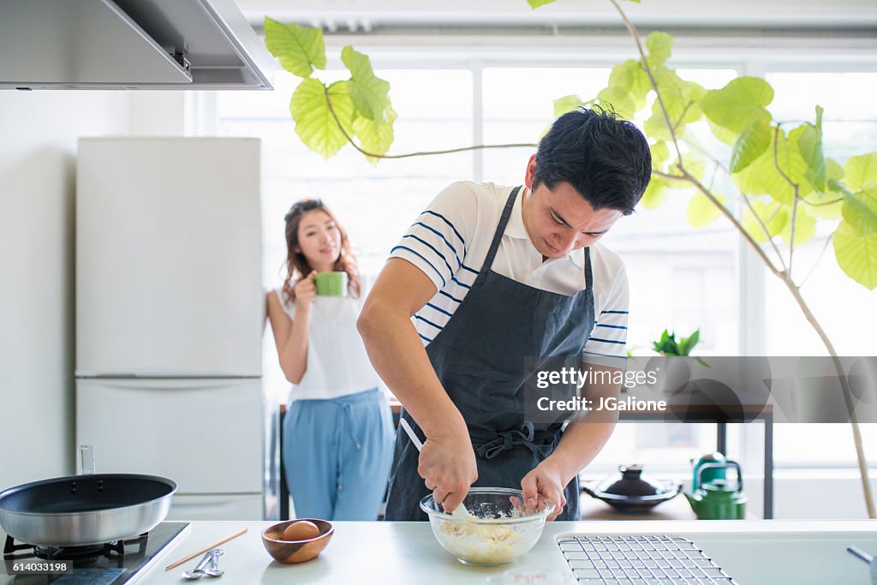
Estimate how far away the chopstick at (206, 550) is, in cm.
100.5
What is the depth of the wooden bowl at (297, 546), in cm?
94.6
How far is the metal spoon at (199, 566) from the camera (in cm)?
92.0
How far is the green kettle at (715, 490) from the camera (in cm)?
226.8
